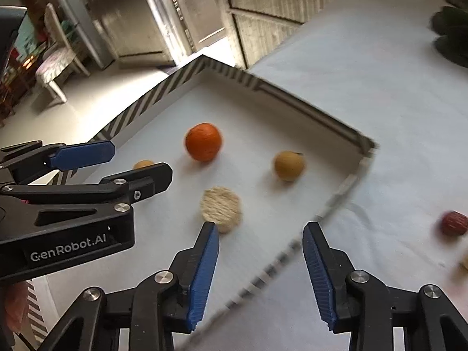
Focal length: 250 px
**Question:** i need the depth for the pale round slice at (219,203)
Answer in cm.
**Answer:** ~18cm.

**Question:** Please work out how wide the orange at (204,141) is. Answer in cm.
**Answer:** ~3cm.

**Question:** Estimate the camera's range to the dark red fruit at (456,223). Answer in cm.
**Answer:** ~14cm.

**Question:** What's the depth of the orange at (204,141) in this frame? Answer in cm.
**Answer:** ~20cm.

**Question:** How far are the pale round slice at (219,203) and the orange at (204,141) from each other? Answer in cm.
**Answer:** ~6cm.

